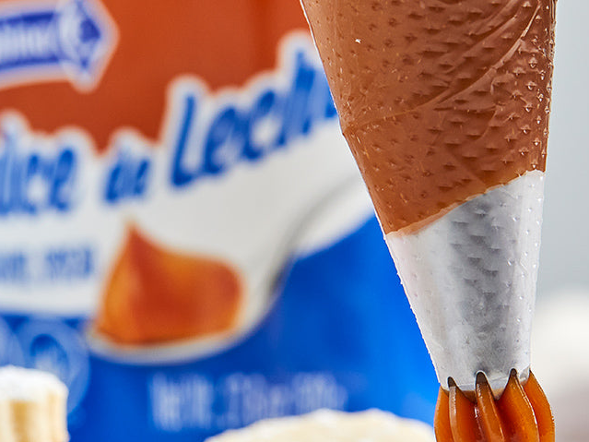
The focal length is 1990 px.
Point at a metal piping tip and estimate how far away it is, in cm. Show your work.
Position in the image: (477, 283)
Endpoints: (462, 388), (493, 187)
Span in the image = √((493 - 462)² + (388 - 187)²) = 203 px
Physical span ≈ 2.9 cm
Distance = focal length · physical span / span in the image = 1990 · 2.9 / 203 = 28.4 cm
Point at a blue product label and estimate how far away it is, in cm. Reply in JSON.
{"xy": [228, 385], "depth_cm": 42.4}
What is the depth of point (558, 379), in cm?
54.2
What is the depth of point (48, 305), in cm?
43.1
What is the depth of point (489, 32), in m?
0.271
